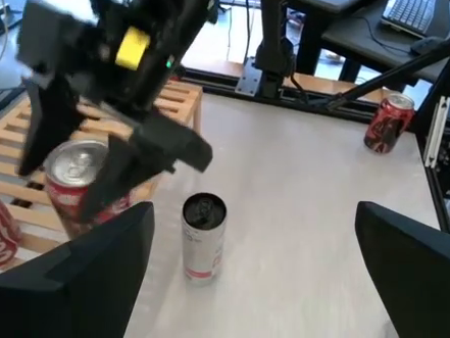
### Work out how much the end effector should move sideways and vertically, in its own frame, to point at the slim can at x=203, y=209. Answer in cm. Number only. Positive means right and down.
[-3.3, 14.1]

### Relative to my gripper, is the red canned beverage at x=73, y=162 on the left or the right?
left

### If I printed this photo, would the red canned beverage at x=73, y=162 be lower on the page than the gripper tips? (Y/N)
N.

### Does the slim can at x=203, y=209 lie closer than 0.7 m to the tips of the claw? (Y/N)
Y.

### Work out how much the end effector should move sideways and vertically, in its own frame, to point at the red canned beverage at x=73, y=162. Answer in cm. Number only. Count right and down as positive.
[-12.5, 3.6]

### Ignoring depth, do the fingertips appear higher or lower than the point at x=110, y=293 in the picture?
Higher.

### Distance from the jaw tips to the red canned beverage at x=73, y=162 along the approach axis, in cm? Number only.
14.3

